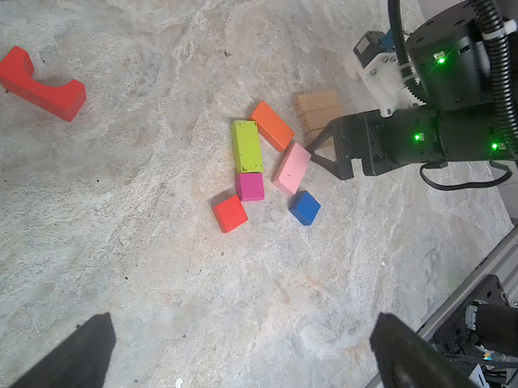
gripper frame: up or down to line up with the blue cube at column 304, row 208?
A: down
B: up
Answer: A: down
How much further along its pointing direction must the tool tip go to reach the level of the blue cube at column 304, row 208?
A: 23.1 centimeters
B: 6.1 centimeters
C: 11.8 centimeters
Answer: A: 23.1 centimeters
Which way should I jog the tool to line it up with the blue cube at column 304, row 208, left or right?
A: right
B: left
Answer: A: right
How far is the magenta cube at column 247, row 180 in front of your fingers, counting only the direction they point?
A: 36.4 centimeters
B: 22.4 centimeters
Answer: B: 22.4 centimeters
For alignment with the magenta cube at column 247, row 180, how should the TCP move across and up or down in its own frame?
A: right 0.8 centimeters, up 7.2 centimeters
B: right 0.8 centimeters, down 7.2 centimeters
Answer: B: right 0.8 centimeters, down 7.2 centimeters
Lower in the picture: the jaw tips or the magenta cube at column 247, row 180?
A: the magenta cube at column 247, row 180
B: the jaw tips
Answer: B: the jaw tips
